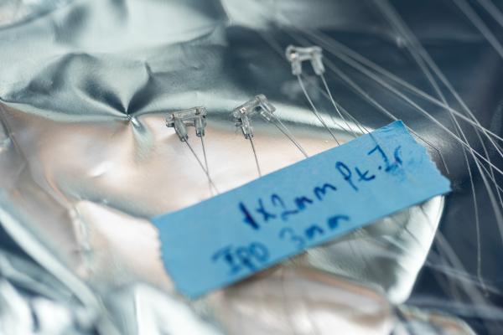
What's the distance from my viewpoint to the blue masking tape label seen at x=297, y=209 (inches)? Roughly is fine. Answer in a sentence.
The camera sees the blue masking tape label seen at x=297, y=209 at a depth of 5 in.

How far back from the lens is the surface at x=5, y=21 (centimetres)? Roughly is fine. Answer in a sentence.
In camera coordinates, the surface at x=5, y=21 has a depth of 16 cm.

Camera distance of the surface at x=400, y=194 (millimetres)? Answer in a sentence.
In this image, the depth of the surface at x=400, y=194 is roughly 138 mm.

